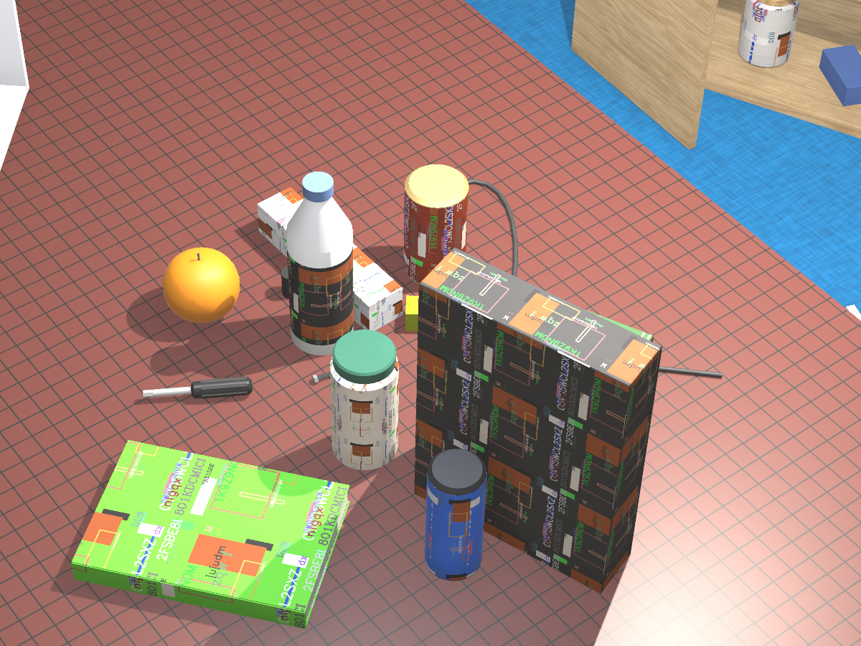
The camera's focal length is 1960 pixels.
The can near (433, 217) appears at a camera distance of 6.6 feet.
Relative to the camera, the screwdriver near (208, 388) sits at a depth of 6.4 feet.
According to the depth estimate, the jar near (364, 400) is 6.0 feet from the camera.
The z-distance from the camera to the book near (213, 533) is 5.9 feet.
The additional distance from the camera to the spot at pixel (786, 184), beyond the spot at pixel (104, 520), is 4.3 feet.
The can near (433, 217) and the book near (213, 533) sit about 1.3 feet from each other.
